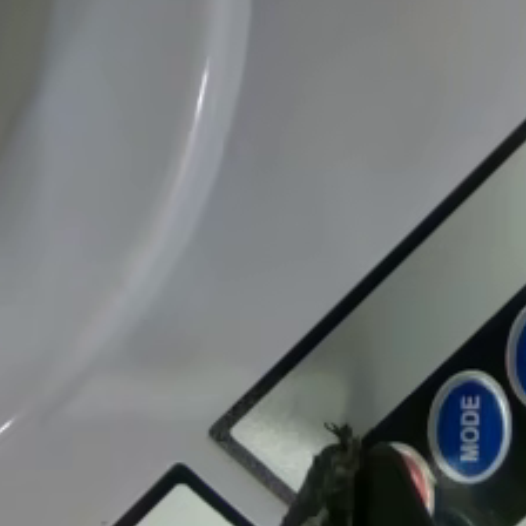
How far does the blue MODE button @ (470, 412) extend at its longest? 1.5 centimeters.
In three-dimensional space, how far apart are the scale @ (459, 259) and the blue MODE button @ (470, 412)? 2.1 centimeters.
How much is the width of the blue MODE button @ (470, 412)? 1.1 centimeters.
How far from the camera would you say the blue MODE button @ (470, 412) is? 10.2 centimeters.
